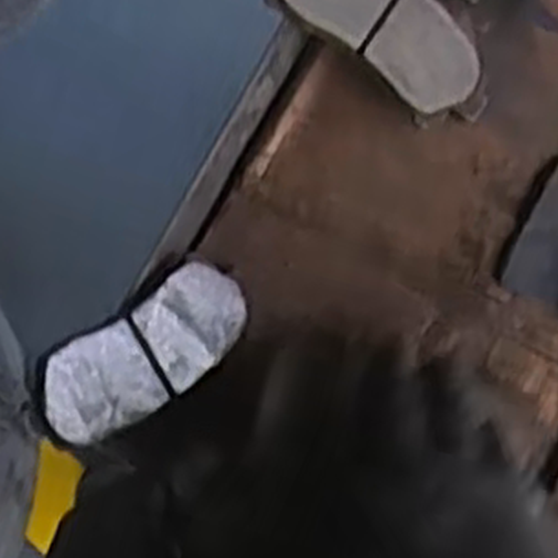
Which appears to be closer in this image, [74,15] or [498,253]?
[498,253]

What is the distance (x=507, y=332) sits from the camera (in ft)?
1.72

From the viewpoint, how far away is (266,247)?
54.0 centimetres

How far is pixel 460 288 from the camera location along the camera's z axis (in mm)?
531

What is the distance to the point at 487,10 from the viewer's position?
1.865ft

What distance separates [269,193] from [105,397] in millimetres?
130

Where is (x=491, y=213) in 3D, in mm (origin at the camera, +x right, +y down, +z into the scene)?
(98, -30, 540)

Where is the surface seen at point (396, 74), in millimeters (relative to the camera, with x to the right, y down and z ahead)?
(53, -93, 534)

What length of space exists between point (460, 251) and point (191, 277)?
0.12 m

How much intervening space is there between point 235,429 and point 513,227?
16.3 cm

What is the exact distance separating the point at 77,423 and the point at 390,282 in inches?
6.17

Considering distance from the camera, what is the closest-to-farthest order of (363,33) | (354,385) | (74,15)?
(354,385) < (363,33) < (74,15)

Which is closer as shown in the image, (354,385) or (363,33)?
(354,385)

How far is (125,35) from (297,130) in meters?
1.13

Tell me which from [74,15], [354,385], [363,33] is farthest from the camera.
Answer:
[74,15]

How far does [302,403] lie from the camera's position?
1.571 feet

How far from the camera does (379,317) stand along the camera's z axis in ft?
1.74

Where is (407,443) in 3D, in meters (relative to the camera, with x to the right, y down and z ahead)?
(0.049, 0.063, 0.444)

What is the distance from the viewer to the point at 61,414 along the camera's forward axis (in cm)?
47.1

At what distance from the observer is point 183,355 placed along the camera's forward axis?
0.50m

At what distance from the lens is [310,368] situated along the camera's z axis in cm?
49.7

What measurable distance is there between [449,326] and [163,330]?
13.0 centimetres
